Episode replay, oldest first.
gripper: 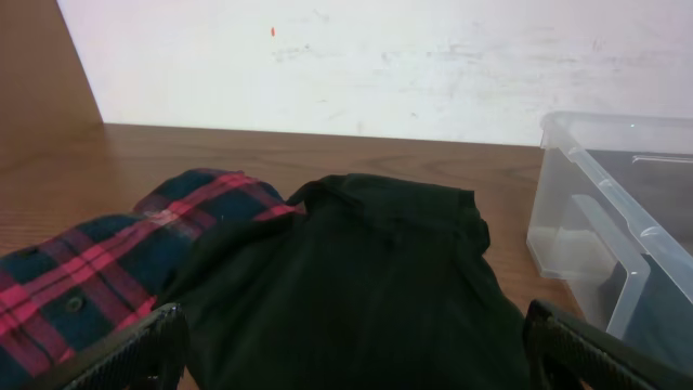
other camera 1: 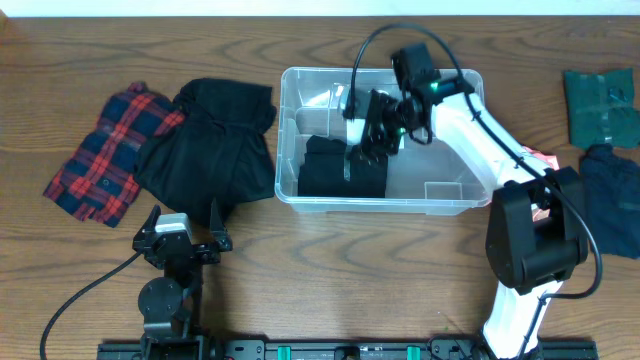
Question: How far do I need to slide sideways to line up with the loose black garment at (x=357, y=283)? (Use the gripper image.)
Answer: 0.3 inches to the right

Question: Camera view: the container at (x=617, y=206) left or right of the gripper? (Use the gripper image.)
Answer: right

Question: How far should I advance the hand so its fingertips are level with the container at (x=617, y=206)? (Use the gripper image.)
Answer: about 4.9 inches

